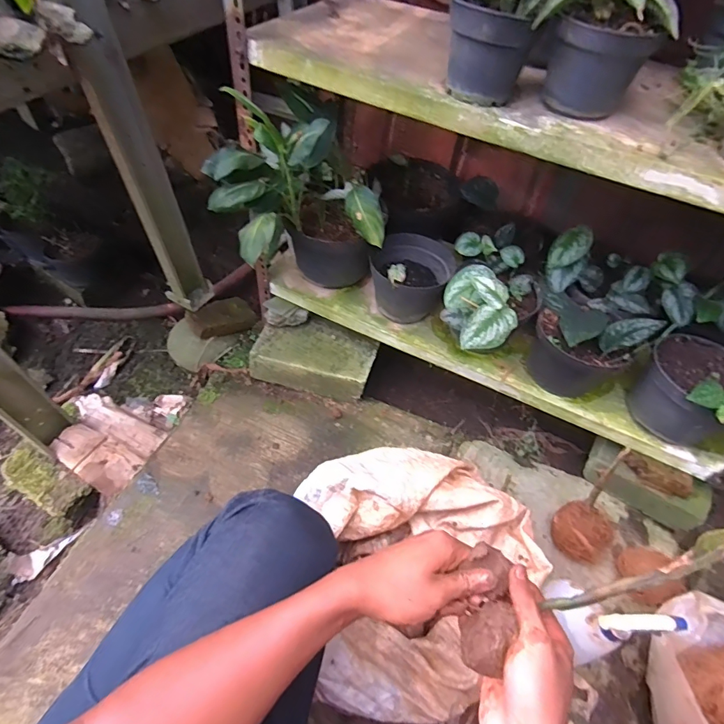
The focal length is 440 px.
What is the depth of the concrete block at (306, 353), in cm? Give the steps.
Endpoints: (256, 340), (370, 370)
Real size: about 27.3 cm
Size in pixels = sqrt((370 - 256)^2 + (370 - 340)^2) = 118 px
Distance = focal length * real size / size in pixels = 440 * 27.3 / 118 = 101.8 cm
